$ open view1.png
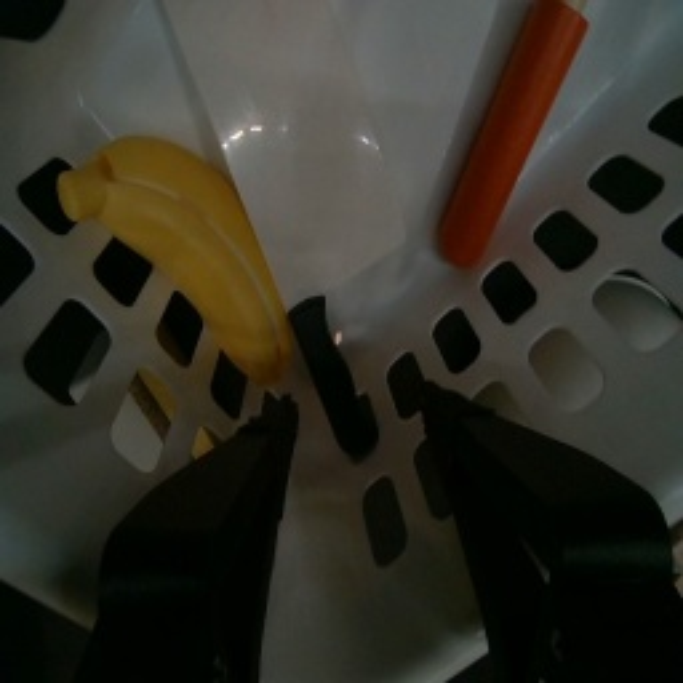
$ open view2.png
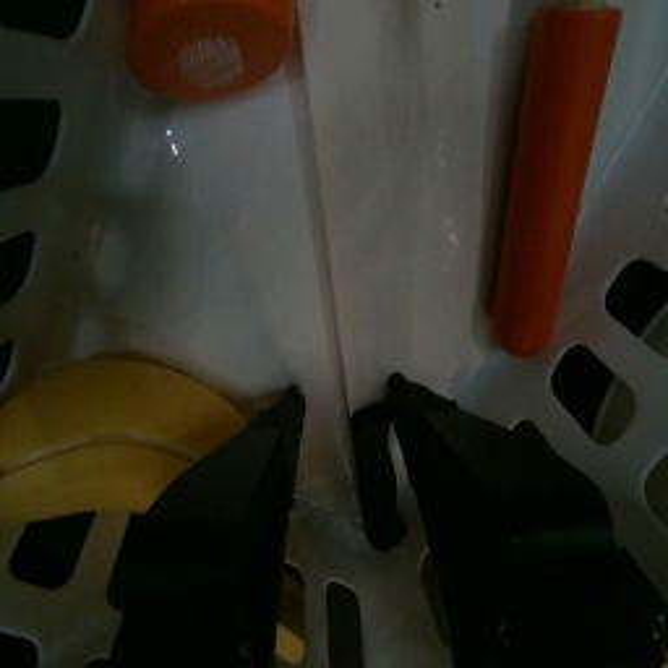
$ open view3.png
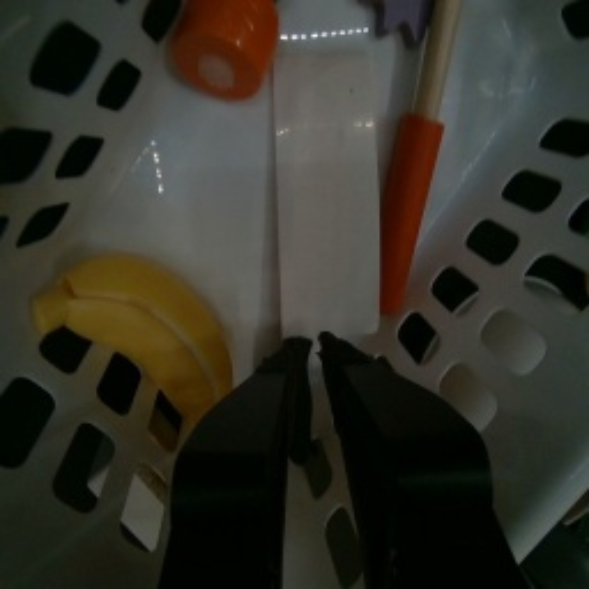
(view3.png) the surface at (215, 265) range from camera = 17 centimetres
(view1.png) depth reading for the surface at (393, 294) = 18 centimetres
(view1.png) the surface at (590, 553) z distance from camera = 7 centimetres
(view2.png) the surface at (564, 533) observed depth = 7 centimetres
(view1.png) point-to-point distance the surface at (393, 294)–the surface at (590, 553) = 12 centimetres
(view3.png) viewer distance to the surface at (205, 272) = 17 centimetres
